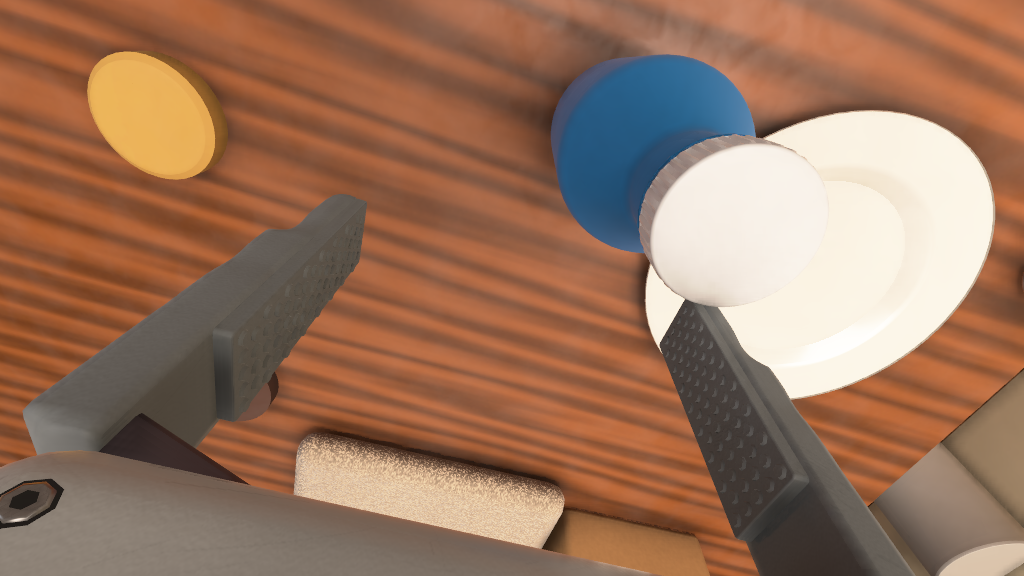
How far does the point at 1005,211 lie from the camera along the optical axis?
0.348 metres

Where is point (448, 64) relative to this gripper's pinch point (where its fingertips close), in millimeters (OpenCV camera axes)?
(-48, -151, 164)

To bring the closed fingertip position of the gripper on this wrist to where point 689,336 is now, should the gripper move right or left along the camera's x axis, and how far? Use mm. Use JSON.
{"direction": "right", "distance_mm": 51}

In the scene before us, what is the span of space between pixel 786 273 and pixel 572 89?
186mm

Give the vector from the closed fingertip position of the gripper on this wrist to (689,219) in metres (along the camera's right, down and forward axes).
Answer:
(0.047, -0.016, -0.018)

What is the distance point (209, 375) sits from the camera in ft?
0.256

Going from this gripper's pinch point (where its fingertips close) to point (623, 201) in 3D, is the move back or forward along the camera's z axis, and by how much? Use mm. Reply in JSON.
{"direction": "forward", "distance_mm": 36}

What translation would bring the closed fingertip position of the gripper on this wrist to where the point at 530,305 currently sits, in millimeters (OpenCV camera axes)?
(13, 19, 259)

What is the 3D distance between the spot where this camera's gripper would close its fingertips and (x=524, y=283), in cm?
24.8

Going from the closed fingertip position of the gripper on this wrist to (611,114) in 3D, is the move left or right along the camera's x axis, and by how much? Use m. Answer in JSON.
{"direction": "right", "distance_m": 0.039}

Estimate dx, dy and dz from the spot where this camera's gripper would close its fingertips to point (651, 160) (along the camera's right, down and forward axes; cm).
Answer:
(4.6, -4.2, 1.3)

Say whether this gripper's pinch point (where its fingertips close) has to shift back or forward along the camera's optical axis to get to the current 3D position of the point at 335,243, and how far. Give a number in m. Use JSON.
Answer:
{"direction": "back", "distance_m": 0.032}

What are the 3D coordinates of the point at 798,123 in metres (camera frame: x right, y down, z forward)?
(0.194, -0.111, 0.304)

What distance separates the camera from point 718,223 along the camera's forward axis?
0.422 ft

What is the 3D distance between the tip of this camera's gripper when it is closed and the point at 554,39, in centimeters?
22.6

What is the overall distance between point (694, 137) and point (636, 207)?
0.030m

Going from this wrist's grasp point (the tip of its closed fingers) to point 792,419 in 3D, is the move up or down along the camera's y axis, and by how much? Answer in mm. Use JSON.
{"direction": "down", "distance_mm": 33}

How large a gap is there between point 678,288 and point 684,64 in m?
0.114

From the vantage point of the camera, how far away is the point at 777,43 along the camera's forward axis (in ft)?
0.975

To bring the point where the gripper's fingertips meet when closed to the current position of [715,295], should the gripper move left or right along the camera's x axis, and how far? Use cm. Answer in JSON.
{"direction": "right", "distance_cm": 5.9}
